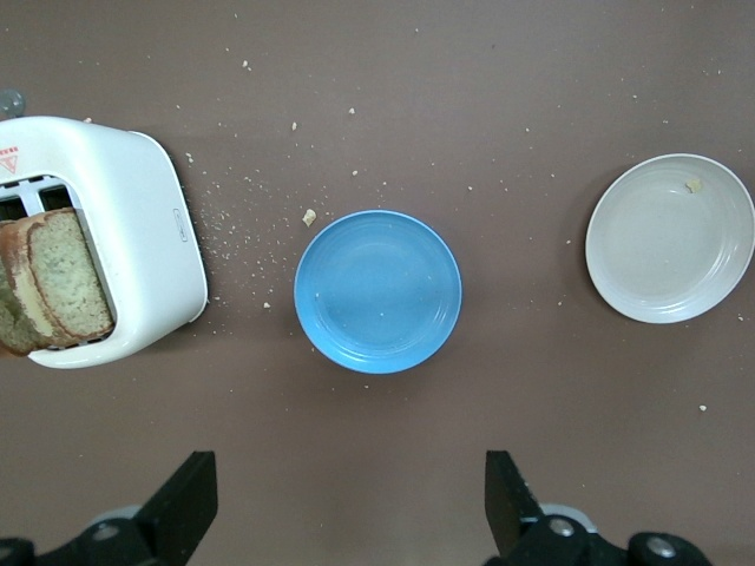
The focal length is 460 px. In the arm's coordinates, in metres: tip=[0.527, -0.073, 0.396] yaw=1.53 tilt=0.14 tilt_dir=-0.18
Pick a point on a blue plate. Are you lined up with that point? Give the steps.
Blue plate: pixel (378, 290)
Spot straight below the gripper: (379, 266)
Error right in the image: about -0.003 m
Error up in the image: about -0.030 m
Image right, in the arm's axes = (cos(yaw), sin(yaw)) = (cos(1.53), sin(1.53)) = (0.041, 0.999)
Image up, in the arm's axes = (-sin(yaw), cos(yaw)) = (-0.999, 0.041)
Move = error right * image right + error up * image up = -0.003 * (0.041, 0.999) + (-0.030) * (-0.999, 0.041) = (0.030, -0.004) m
Goal = tip + move = (0.527, -0.073) + (0.030, -0.004) = (0.557, -0.077) m
Distance to move = sqrt(0.030^2 + (-0.004)^2) = 0.030 m
Lined up (within 0.02 m)? 0.030 >= 0.02, so no
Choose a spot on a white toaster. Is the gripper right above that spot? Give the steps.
White toaster: pixel (131, 225)
Spot straight below the gripper: (379, 266)
Error right in the image: about -0.222 m
Error up in the image: about 0.064 m
Image right, in the arm's axes = (cos(yaw), sin(yaw)) = (cos(1.53), sin(1.53)) = (0.041, 0.999)
Image up, in the arm's axes = (-sin(yaw), cos(yaw)) = (-0.999, 0.041)
Move = error right * image right + error up * image up = -0.222 * (0.041, 0.999) + 0.064 * (-0.999, 0.041) = (-0.073, -0.219) m
Goal = tip + move = (0.527, -0.073) + (-0.073, -0.219) = (0.454, -0.292) m
Distance to move = sqrt((-0.073)^2 + (-0.219)^2) = 0.231 m
Lined up (within 0.02 m)? 0.231 >= 0.02, so no
